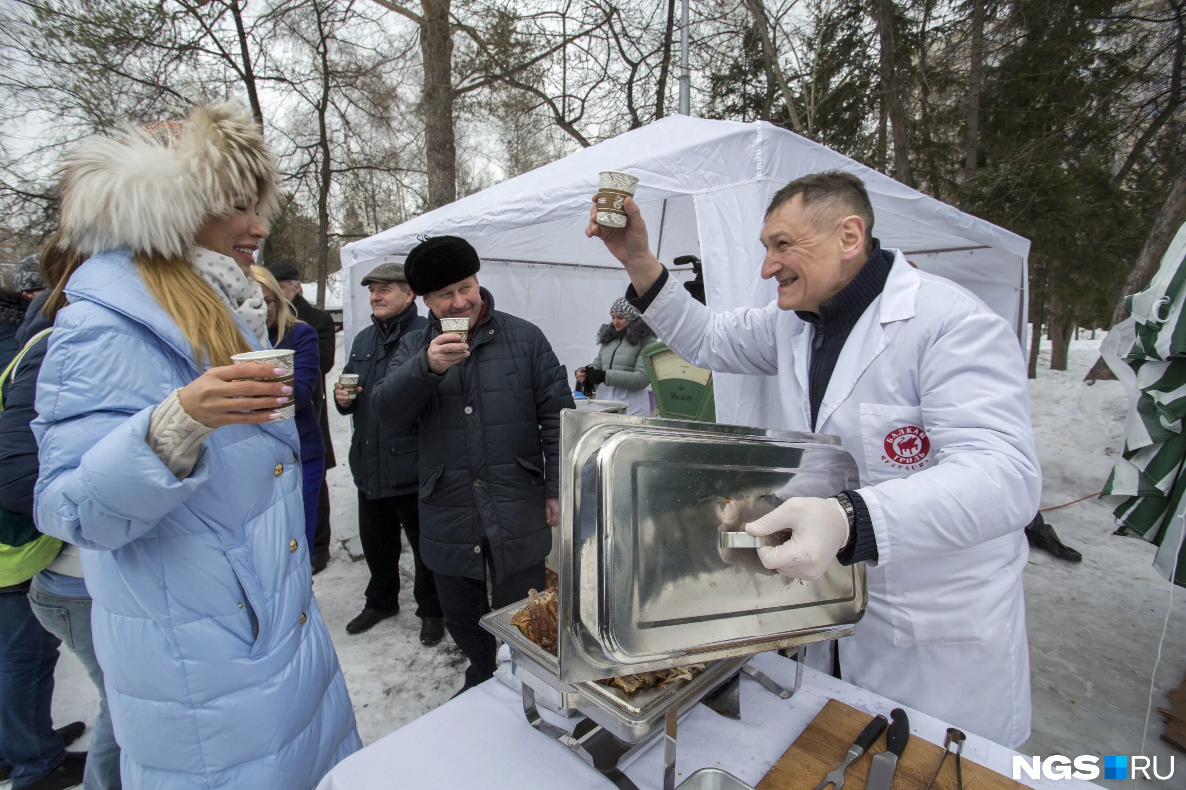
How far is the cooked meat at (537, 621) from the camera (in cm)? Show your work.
Edge pixels: (551, 589), (551, 653)
Physical size ≈ 15.7 cm
Size in pixels = 653 - 589 = 64 px
Focal length ≈ 540 px
Depth = focal length * physical size / size in pixels = 540 * 15.7 / 64 = 132.5 cm
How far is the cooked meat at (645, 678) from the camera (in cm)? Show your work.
Edge pixels: (602, 683), (704, 667)
Physical size ≈ 21.6 cm
Size in pixels = sqrt((704 - 602)^2 + (683 - 667)^2) = 103 px
Depth = focal length * physical size / size in pixels = 540 * 21.6 / 103 = 113.2 cm
